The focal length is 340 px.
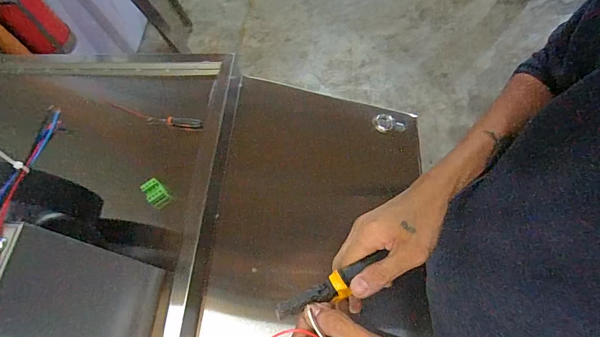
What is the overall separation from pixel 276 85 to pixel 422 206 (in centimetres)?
35.1

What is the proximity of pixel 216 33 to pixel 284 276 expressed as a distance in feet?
5.609

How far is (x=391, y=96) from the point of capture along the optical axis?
5.516 feet

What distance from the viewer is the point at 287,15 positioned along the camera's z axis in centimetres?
193.6

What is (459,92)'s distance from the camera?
5.372 ft

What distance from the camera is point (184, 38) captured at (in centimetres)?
190.0

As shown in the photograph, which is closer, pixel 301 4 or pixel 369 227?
pixel 369 227

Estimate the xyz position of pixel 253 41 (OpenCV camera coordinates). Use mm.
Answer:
(-257, -705, 1861)

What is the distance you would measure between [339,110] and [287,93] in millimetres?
102

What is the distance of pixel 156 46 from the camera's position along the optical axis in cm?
192.6

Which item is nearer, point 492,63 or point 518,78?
point 518,78

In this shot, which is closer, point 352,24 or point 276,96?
point 276,96

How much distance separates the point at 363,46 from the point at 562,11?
3.443 ft

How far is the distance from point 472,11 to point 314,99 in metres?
1.677

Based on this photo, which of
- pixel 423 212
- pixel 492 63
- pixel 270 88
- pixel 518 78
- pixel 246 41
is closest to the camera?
pixel 423 212

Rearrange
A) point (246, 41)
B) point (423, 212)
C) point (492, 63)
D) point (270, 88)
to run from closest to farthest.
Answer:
point (423, 212)
point (270, 88)
point (492, 63)
point (246, 41)

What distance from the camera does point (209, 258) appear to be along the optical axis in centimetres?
54.8

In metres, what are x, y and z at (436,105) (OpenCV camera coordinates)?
(0.660, -0.306, 1.623)

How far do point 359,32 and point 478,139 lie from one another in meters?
1.650

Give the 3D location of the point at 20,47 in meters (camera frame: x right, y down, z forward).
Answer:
(-0.926, -0.402, 1.113)

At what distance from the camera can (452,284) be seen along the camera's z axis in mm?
398

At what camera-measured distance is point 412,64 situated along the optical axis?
1.728 meters

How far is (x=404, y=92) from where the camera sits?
1.680 meters
